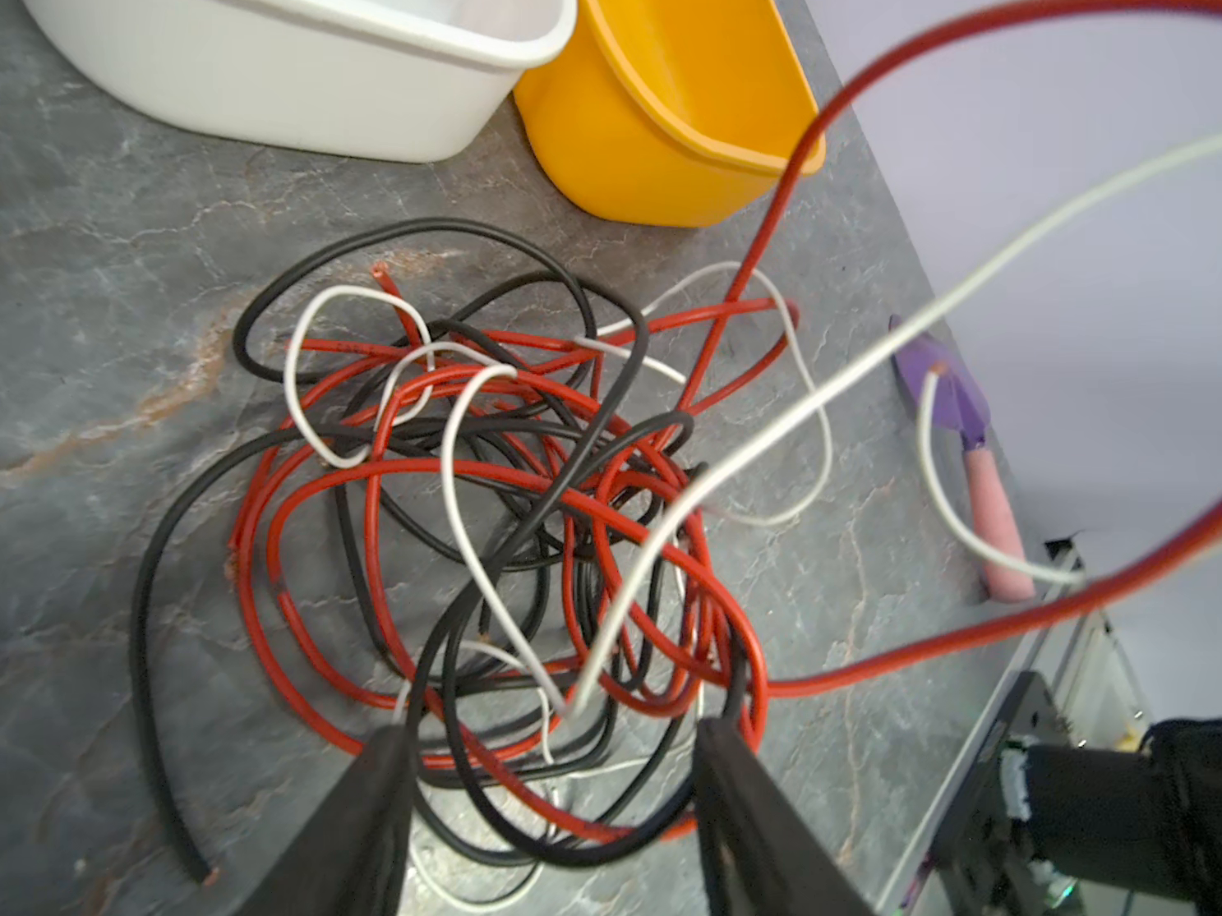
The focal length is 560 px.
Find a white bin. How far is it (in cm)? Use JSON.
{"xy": [371, 57], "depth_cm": 15.1}
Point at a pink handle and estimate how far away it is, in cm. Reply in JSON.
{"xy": [1012, 587], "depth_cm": 38.0}
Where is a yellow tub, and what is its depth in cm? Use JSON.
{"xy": [689, 20], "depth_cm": 33.4}
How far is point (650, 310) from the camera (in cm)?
27.2
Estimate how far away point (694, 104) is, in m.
0.339
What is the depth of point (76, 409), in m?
0.137
